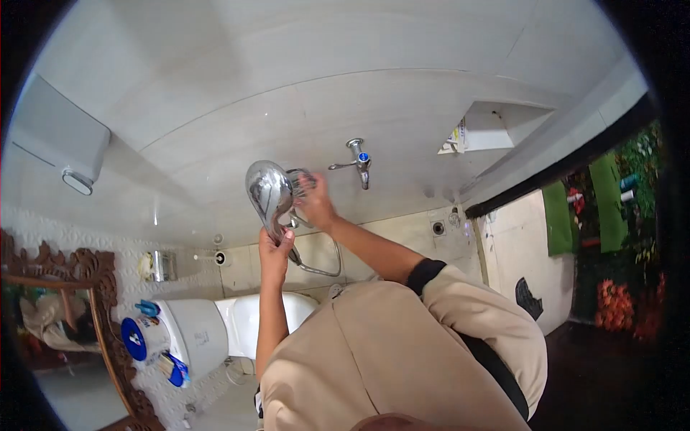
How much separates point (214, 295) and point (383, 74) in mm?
1575

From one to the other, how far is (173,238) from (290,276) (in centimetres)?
77.4

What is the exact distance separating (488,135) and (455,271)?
0.51 metres

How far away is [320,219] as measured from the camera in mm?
476

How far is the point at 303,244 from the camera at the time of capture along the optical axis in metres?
1.45

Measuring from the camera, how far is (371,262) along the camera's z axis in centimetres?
41.9

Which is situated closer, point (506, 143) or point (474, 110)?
point (506, 143)

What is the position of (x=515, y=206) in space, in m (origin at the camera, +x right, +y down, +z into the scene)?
(1.382, -0.110, 1.279)

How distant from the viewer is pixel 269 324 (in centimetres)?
37.1

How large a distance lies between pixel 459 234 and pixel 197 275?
69.76 inches

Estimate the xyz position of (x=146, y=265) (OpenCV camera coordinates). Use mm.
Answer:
(-858, 203, 714)

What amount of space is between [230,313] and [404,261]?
1005 millimetres

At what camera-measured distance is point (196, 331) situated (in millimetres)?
747

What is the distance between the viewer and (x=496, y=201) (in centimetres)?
104.8

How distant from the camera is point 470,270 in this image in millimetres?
1286

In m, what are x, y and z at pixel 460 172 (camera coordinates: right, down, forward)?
(0.871, -0.338, 1.341)

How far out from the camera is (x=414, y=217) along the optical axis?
1395 mm

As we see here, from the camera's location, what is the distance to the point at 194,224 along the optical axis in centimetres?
115.9

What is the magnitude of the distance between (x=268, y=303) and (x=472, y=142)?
66.4cm
